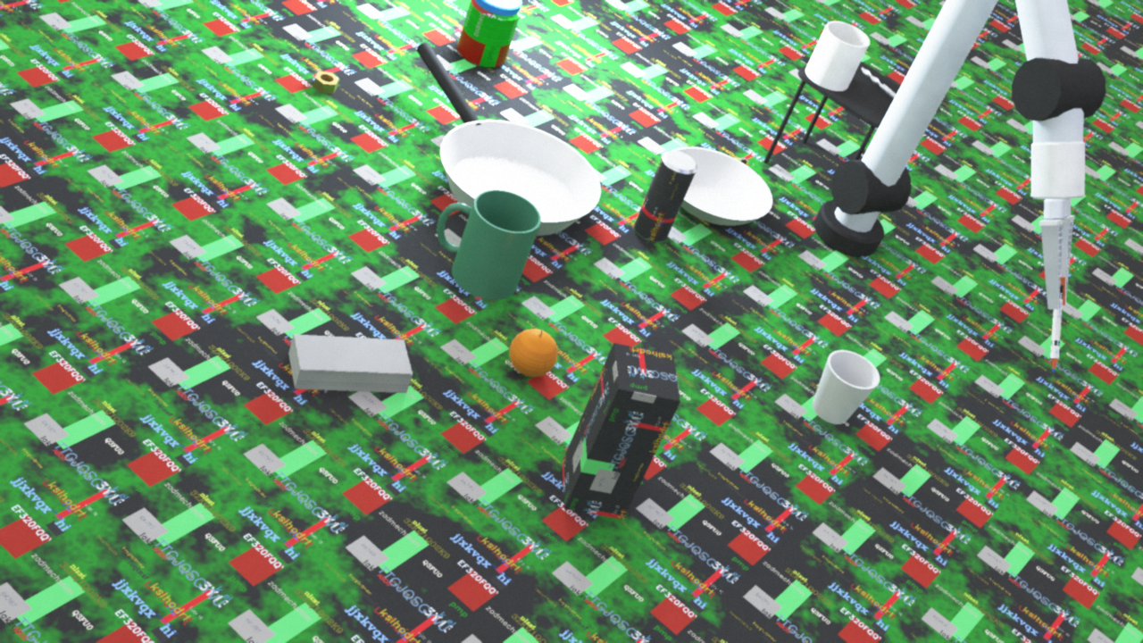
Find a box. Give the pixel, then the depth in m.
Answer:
[620,430], 1.643 m

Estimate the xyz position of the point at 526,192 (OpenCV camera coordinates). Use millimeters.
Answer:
(-66, -189, 2179)

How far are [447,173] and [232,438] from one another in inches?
23.10

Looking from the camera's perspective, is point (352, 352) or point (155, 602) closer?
point (155, 602)

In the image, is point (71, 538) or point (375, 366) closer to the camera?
point (71, 538)

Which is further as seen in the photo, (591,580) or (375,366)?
(375,366)

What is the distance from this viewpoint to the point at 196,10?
2.29 m

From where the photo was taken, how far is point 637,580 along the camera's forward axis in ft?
5.49

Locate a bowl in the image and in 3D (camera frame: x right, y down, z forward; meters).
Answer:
(724, 189), at (0.241, -0.208, 2.347)

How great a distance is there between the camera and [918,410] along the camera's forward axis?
2.08 m

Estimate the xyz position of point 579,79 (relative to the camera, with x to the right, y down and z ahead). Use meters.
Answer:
(0.013, -0.403, 2.484)

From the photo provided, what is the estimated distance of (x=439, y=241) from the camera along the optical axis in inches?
77.90

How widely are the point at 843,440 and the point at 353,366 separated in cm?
66.6

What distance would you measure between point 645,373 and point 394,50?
37.73 inches

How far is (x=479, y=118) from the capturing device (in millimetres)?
2300

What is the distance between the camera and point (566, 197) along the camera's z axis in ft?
7.22

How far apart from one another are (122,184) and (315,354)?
39.5 cm

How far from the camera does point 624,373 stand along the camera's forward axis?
1.62m

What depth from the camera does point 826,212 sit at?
2334 millimetres
